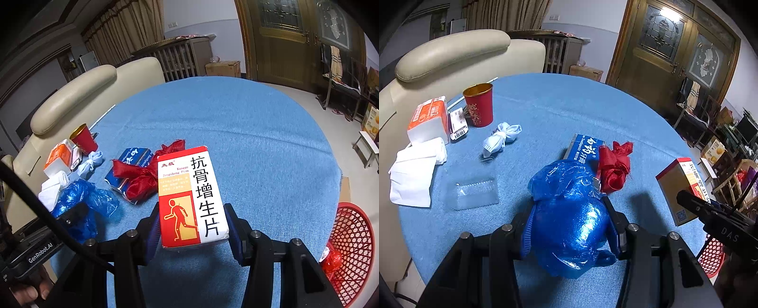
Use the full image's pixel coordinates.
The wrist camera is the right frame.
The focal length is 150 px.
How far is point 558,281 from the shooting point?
0.125 metres

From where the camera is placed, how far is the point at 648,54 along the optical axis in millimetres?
1612

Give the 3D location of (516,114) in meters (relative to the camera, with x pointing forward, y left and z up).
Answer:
(0.326, 0.125, 0.118)

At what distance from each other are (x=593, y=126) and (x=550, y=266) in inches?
12.41

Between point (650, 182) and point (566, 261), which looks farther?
point (650, 182)

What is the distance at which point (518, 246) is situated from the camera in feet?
0.208

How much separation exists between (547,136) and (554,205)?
21.1cm

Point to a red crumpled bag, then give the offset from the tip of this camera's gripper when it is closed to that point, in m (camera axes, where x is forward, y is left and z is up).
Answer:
[613,171], offset (0.071, -0.066, 0.023)

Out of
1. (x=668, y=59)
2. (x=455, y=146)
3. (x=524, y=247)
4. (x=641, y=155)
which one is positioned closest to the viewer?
(x=524, y=247)

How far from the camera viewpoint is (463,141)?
242mm

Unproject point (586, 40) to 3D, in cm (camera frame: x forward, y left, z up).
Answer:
(176.5, -30.2, 202.6)

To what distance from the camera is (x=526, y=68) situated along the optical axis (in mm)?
680

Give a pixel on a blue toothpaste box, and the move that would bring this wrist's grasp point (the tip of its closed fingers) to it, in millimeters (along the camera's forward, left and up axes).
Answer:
(583,148), offset (90, -23, 56)

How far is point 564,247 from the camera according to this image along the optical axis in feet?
0.237

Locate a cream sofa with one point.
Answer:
(450, 52)

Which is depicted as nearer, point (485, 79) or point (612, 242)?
point (612, 242)

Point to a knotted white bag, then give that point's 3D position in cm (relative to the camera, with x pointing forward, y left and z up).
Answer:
[501,138], at (21.6, 10.7, 3.8)

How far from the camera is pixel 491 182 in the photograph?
0.197 metres

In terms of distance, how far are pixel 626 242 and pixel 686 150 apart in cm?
48.8

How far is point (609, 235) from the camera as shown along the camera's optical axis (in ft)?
0.269

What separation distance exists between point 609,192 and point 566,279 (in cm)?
12.9

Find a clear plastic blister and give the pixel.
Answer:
[473, 193]

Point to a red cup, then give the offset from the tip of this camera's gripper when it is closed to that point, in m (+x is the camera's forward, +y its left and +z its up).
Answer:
(478, 104), offset (0.102, 0.176, 0.150)
